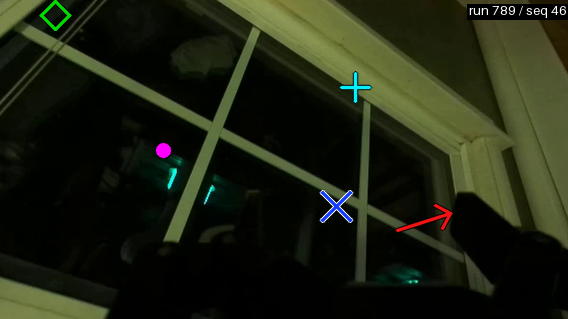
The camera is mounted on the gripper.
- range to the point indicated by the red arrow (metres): 0.730
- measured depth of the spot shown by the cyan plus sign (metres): 0.717
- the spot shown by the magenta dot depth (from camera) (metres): 0.445
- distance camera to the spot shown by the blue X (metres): 0.553
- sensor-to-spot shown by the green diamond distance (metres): 0.445
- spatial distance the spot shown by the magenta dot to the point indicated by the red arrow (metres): 0.585
